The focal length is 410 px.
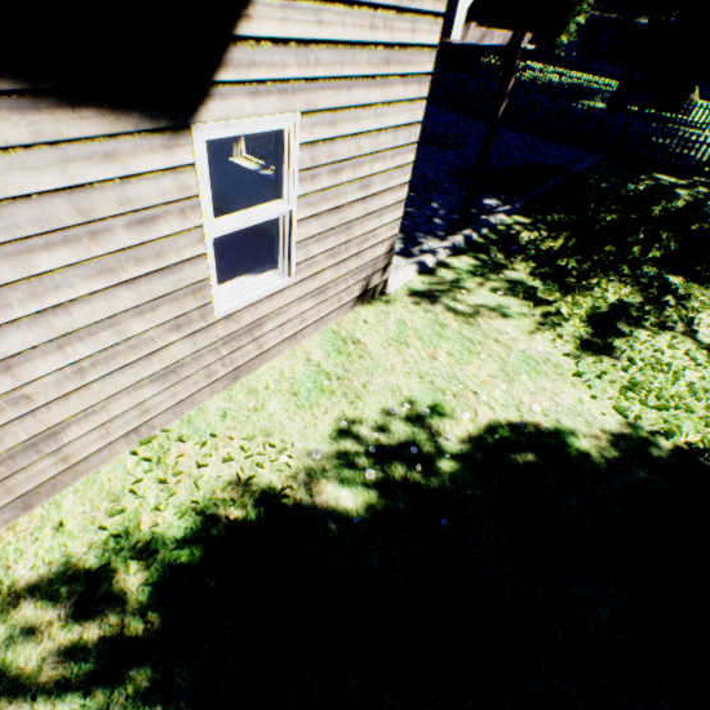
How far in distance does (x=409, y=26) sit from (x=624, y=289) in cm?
599

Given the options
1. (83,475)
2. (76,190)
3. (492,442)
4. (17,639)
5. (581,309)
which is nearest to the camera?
(76,190)

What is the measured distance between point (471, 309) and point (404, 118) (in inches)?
113

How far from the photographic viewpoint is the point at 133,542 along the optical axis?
10.5ft

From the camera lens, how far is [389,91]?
168 inches

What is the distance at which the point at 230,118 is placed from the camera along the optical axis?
3033 millimetres

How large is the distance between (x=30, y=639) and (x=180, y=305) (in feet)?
8.23

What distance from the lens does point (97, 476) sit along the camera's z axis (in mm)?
3568

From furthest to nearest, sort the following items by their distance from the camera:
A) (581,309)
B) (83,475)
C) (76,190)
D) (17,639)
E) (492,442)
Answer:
1. (581,309)
2. (492,442)
3. (83,475)
4. (17,639)
5. (76,190)

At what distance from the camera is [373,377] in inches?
195

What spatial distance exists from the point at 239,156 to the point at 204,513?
5.79 meters

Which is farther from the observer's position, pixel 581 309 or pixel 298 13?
pixel 581 309

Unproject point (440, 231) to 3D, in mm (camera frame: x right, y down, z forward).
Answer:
(1743, -2482, 8472)

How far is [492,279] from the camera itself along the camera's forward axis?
23.7ft

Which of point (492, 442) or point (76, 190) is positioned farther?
point (492, 442)

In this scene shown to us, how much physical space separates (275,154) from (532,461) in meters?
9.77

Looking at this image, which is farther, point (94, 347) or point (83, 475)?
point (83, 475)

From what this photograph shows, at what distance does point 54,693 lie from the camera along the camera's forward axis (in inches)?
97.2

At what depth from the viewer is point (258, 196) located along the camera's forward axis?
23.1ft

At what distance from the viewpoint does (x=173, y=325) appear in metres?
3.52

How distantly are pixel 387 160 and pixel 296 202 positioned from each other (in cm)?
151

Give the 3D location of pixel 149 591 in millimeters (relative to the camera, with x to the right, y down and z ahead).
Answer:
(-1495, 1726, 2948)

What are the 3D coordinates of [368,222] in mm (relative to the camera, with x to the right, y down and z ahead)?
(168, -1616, 5149)
